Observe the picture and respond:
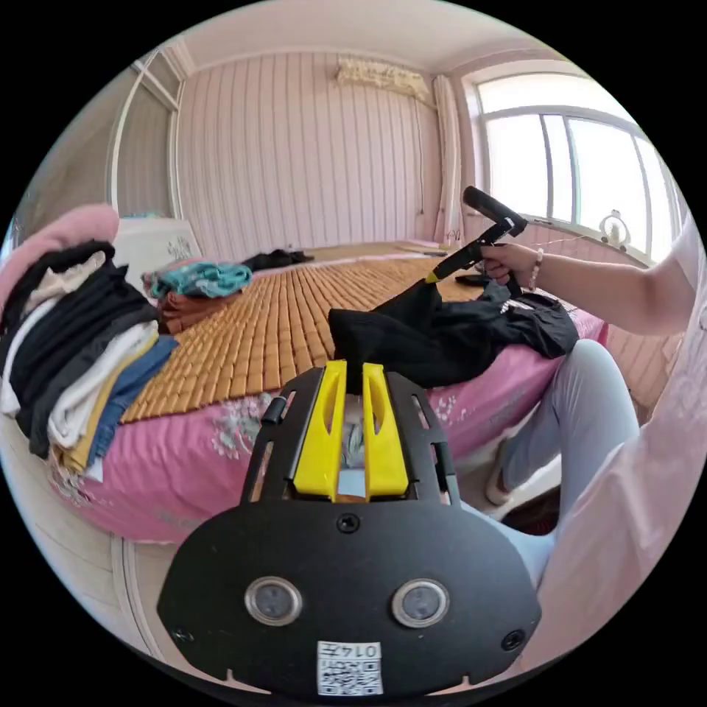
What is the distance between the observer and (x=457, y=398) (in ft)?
1.17

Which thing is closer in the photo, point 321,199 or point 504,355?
point 504,355

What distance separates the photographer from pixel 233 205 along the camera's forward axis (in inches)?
72.64

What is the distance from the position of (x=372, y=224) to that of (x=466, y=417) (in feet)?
9.92

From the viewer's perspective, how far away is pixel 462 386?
1.194ft

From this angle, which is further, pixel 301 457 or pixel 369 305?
pixel 369 305

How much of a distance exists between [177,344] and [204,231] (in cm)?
257.8

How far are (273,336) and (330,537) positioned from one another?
51.0 cm

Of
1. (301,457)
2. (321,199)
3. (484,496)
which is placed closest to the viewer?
(301,457)

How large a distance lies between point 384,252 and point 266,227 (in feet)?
5.31

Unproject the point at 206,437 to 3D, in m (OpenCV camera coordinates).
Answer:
(-0.235, 0.118, 0.261)

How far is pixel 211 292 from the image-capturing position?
63.0 cm

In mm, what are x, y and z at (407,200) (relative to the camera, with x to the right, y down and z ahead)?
(742, -2362, 2464)

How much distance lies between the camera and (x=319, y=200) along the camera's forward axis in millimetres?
2181

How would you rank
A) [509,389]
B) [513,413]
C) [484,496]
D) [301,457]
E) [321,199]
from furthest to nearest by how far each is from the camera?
1. [321,199]
2. [484,496]
3. [513,413]
4. [509,389]
5. [301,457]

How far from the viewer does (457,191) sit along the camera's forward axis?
2173 millimetres

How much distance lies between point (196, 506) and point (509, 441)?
1.10 m

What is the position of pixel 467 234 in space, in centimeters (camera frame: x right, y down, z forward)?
(164.8, -189.8, 251.1)

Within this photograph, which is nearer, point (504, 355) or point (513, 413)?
point (504, 355)

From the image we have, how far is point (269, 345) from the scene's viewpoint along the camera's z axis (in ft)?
1.51

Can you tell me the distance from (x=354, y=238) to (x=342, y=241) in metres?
0.17

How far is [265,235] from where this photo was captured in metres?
2.23

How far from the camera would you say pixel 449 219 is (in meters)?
2.41
